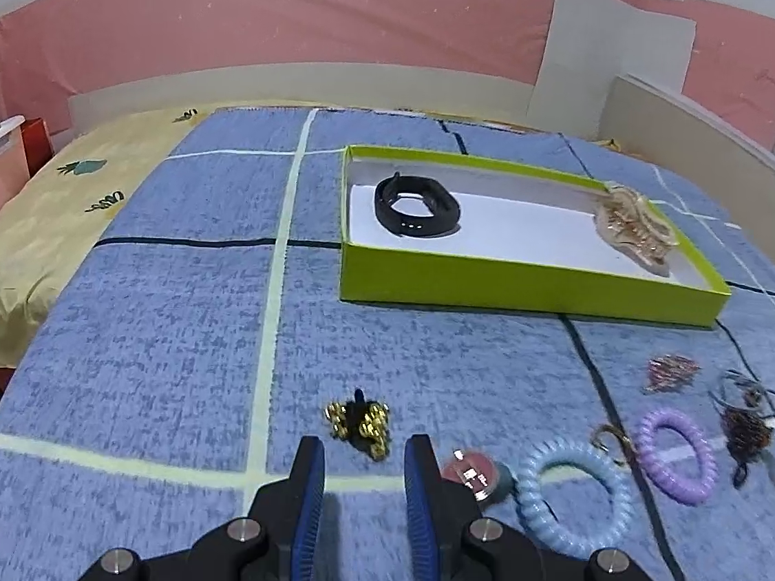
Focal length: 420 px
If a vertical line is drawn on the image halfway between the gold-and-black ornament and the pink beaded clip, is the gold-and-black ornament to its right or left? left
Suppose a bug flipped the camera feed horizontally. Would the pink beaded clip then show up to the right or left of the gold-and-black ornament? left
